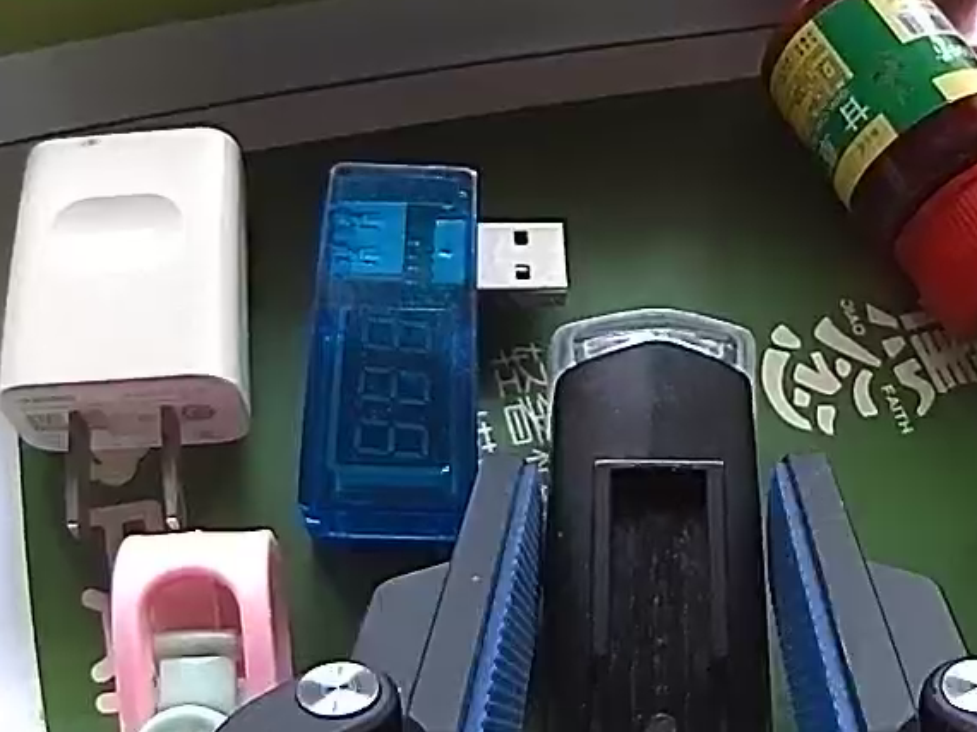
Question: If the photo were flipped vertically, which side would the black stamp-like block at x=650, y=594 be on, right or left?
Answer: right

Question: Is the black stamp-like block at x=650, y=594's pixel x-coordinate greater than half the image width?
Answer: yes

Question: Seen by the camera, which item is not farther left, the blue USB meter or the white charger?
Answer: the blue USB meter

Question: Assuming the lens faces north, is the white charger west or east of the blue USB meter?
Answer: west

